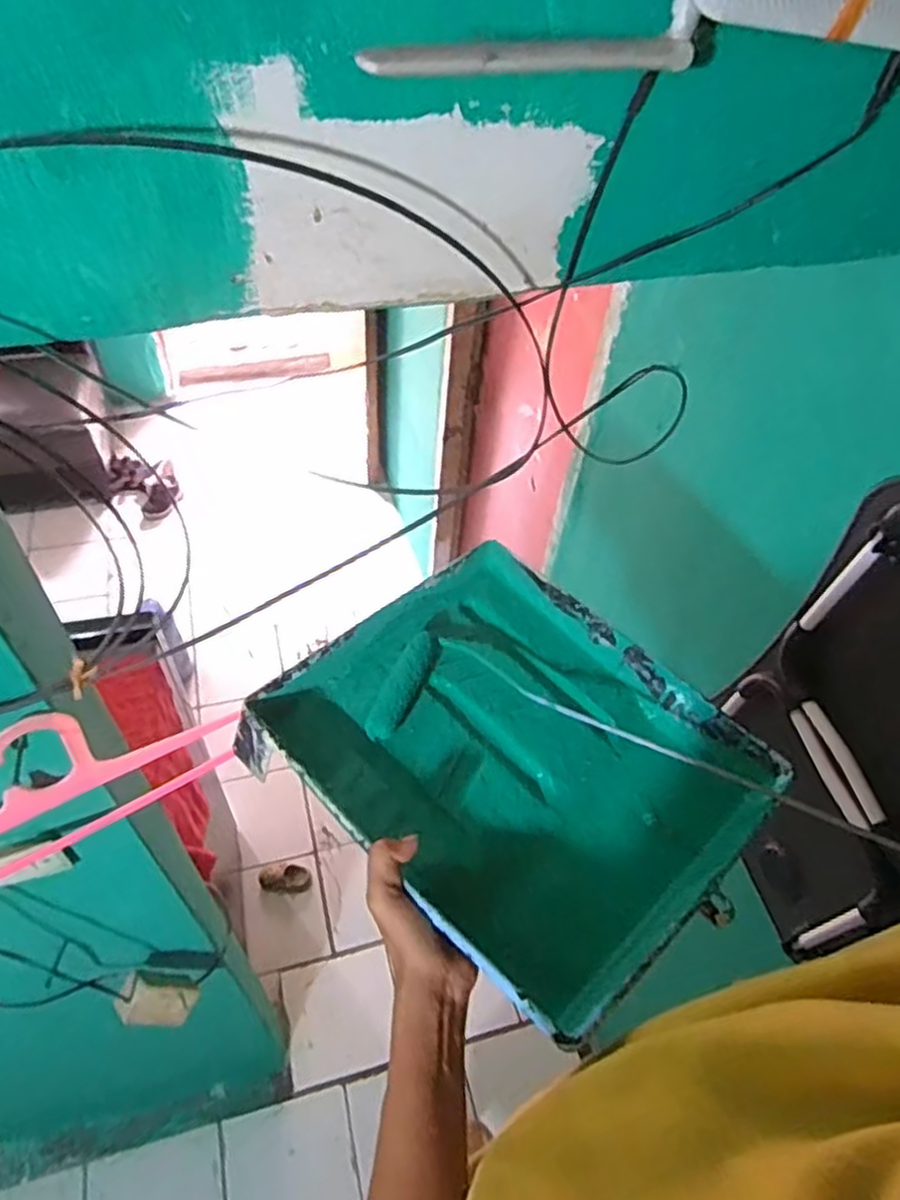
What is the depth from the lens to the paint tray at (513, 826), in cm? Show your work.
Edges: (355, 626), (689, 925)
Actual size across the view ≈ 36.6 cm
Size in the image = sqrt((689 - 355)^2 + (925 - 626)^2) = 448 px
Focal length ≈ 740 px
Distance from the camera = focal length * actual size / size in the image = 740 * 36.6 / 448 = 60.5 cm
